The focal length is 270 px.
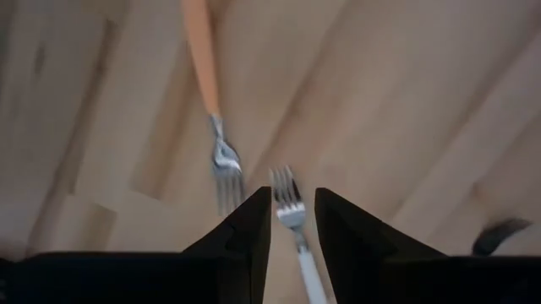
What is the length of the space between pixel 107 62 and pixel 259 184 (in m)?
0.152

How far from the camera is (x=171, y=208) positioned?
246mm

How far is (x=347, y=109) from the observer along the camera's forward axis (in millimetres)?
220

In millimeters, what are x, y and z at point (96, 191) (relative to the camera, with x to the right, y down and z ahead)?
(-154, 32, 238)

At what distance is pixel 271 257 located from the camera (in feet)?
0.880

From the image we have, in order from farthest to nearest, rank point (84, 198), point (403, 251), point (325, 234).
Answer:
point (84, 198) → point (325, 234) → point (403, 251)

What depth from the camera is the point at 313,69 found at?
20.9cm

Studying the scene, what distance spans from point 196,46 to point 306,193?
14.9 centimetres

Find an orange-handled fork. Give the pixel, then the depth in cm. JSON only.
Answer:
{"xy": [208, 84], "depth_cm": 20.2}

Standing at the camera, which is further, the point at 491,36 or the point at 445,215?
the point at 445,215

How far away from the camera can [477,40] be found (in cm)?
20.4

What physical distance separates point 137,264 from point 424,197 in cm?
26.9

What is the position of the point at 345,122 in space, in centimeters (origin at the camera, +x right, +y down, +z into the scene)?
(6.0, -2.7, 22.4)

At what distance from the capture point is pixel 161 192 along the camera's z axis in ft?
0.788

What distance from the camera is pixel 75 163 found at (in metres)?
0.229

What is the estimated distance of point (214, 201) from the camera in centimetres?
24.5

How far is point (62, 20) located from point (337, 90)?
8.12 inches

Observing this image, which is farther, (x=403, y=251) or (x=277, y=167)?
(x=277, y=167)
